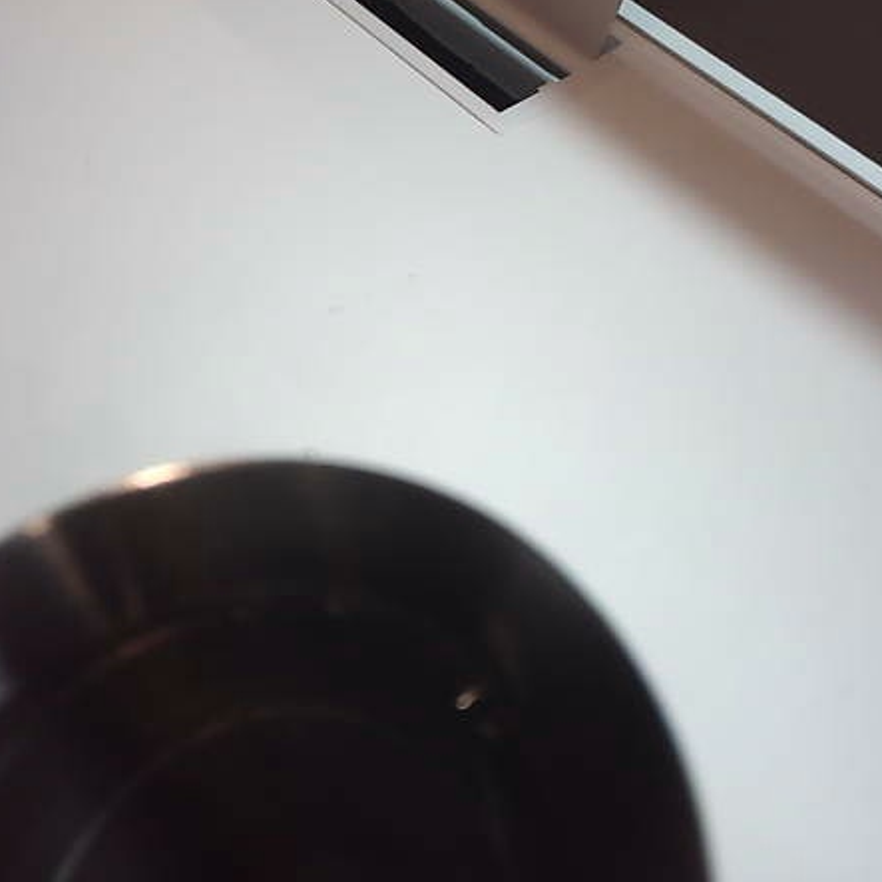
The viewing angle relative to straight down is 33°.
